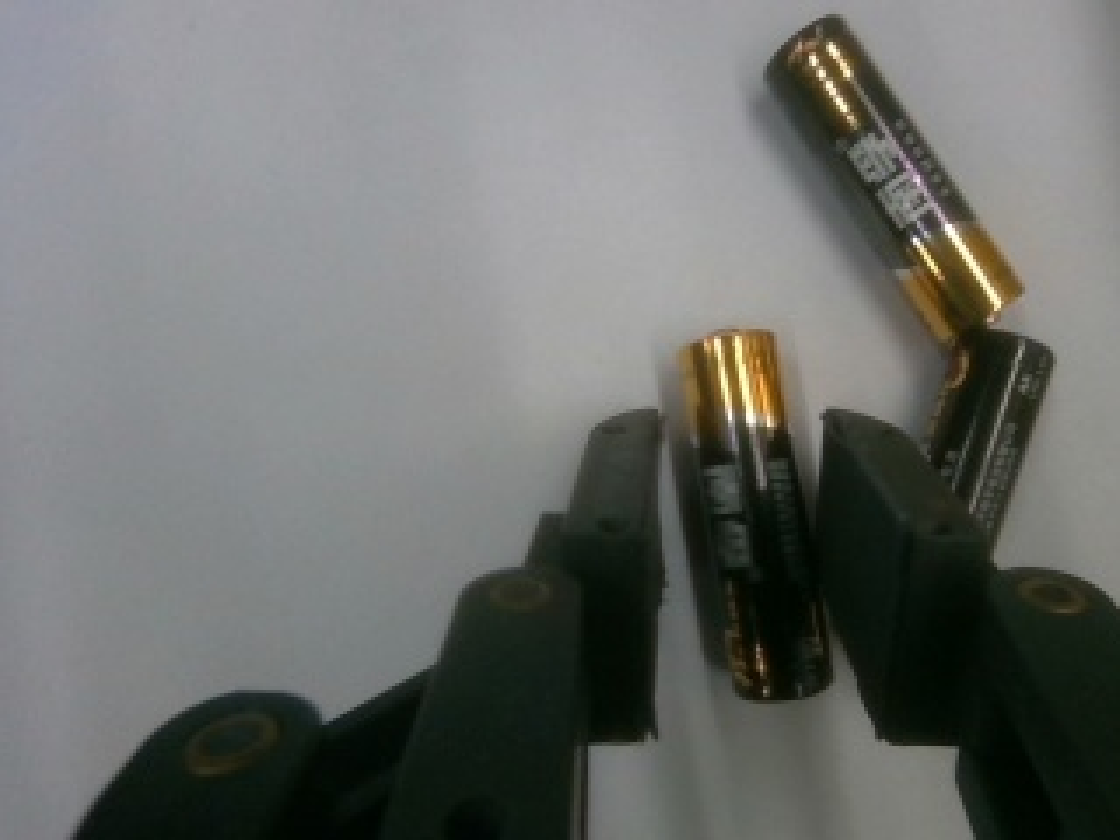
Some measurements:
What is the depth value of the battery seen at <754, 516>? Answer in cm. The estimated depth of the battery seen at <754, 516> from the camera is 10 centimeters.
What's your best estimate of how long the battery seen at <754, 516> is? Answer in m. Based on the photo, the length of the battery seen at <754, 516> is estimated at 0.05 meters.
